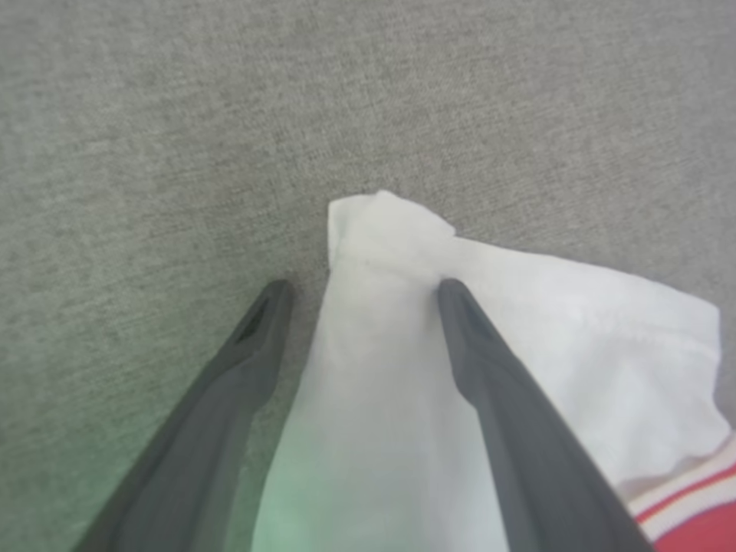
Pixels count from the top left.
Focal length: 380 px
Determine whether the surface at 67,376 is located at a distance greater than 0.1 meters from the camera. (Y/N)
N.
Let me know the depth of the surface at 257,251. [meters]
0.084 meters.
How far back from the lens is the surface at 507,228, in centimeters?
9.5 centimeters.
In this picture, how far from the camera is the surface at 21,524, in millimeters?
77 millimeters.
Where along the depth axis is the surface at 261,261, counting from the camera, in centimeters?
8.4 centimeters.
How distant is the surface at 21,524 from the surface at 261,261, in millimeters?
73 millimeters.
